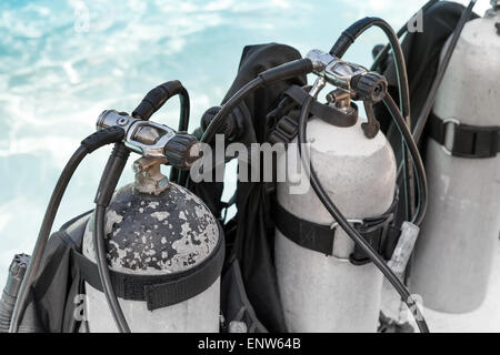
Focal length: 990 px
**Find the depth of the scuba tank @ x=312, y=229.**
1.51m

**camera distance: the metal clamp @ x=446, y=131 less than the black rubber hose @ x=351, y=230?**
nope

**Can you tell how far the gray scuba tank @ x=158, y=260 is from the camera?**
1.29m

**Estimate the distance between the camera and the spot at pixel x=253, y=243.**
1.60m

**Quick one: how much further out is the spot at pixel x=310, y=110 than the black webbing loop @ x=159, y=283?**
0.21m

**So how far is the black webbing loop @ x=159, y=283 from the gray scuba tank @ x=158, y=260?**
0.03m

